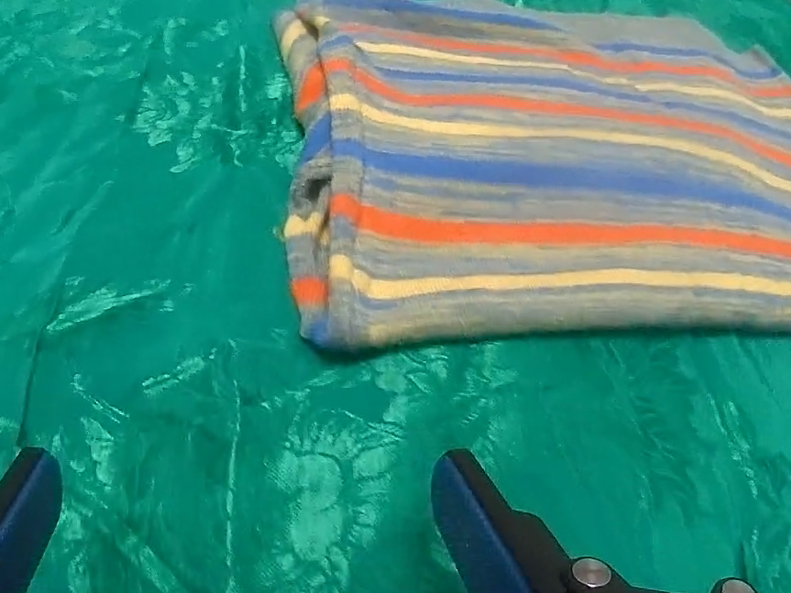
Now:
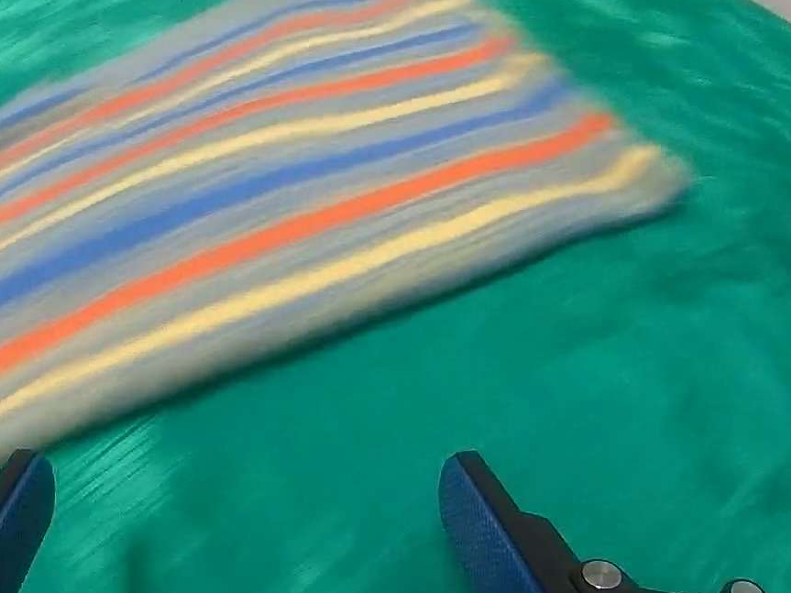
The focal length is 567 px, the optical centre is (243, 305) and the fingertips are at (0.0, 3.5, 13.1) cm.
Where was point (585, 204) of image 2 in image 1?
out of view
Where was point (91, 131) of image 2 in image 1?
[566, 71]
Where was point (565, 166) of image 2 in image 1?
out of view
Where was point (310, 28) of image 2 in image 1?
[725, 81]
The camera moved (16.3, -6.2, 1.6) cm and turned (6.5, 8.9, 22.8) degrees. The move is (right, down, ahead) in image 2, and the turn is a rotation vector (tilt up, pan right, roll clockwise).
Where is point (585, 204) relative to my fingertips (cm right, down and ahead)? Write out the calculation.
Same point in image 1: out of view, so can't triangulate
Estimated depth: about 17.9 cm
Right of the camera: about 12.6 cm
Down from the camera: about -3.7 cm
From the fingertips = (right, down, depth) - fingertips = (12.6, -3.7, 17.9) - (0.0, 3.5, 13.1) = (12.6, -7.2, 4.8) cm
If I closed now, would that point be between the fingertips? no
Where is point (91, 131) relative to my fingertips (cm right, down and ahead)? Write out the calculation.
Same point in image 1: (566, 71)
Lens distortion: too large to triangulate
Estimated depth: about 28.6 cm
Right of the camera: about -8.1 cm
Down from the camera: about -9.3 cm
From the fingertips = (right, down, depth) - fingertips = (-8.1, -9.3, 28.6) - (0.0, 3.5, 13.1) = (-8.1, -12.8, 15.5) cm
If I closed now, would that point be between the fingertips? no
